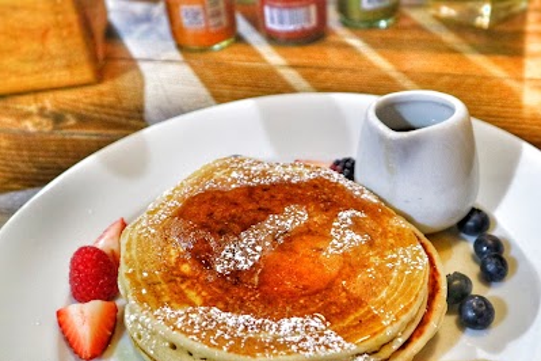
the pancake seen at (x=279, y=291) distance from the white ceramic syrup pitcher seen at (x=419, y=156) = 92 millimetres
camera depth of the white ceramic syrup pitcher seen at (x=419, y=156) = 467 millimetres
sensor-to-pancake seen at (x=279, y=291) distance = 425 millimetres
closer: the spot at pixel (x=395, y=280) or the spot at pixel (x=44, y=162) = The spot at pixel (x=395, y=280)
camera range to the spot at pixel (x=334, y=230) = 449 millimetres
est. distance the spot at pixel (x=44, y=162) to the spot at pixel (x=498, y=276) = 246 millimetres
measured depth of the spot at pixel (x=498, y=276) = 470 millimetres
